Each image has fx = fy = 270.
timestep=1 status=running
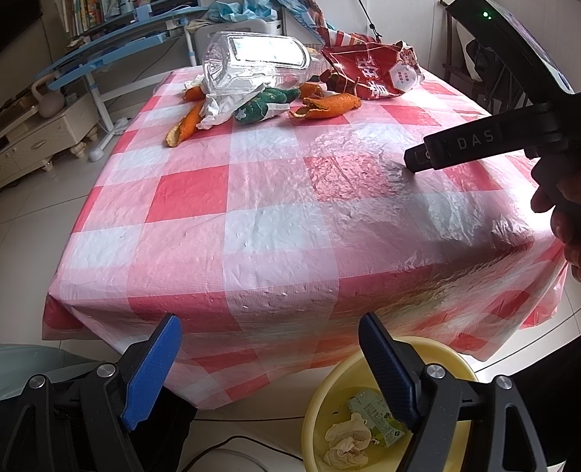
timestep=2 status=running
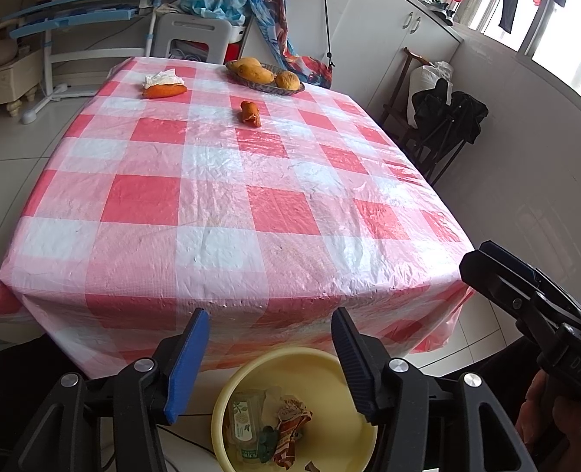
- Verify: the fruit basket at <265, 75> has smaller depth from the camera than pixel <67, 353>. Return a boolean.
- False
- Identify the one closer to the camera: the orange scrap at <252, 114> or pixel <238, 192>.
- Pixel <238, 192>.
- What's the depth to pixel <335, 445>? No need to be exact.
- Looks like 328 mm.
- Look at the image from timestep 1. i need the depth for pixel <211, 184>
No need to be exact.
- 184 mm.
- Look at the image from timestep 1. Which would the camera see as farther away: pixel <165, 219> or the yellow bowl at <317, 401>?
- The yellow bowl at <317, 401> lies farther out.
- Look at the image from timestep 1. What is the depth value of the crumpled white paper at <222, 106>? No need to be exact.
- Around 224 mm.
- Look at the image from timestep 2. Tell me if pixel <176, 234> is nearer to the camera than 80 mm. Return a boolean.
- False
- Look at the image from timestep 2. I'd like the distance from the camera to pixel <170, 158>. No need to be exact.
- It's 218 mm away.
